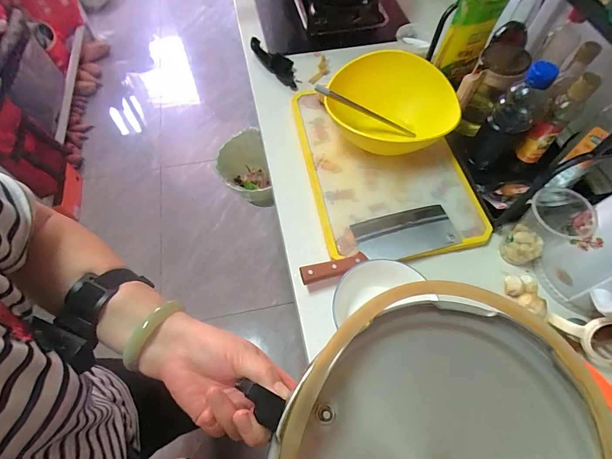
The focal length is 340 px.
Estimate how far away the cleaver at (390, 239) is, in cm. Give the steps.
Opposite edges: (299, 271), (456, 229)
Actual size ≈ 28.4 cm
Size in pixels = √((456 − 299)² + (271 − 229)²) = 163 px
Distance = focal length × actual size / size in pixels = 340 × 28.4 / 163 = 59.2 cm
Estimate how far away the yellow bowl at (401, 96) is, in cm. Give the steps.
Opposite edges: (323, 104), (459, 104)
Actual size ≈ 27.6 cm
Size in pixels = 459 − 323 = 136 px
Distance = focal length × actual size / size in pixels = 340 × 27.6 / 136 = 69.0 cm
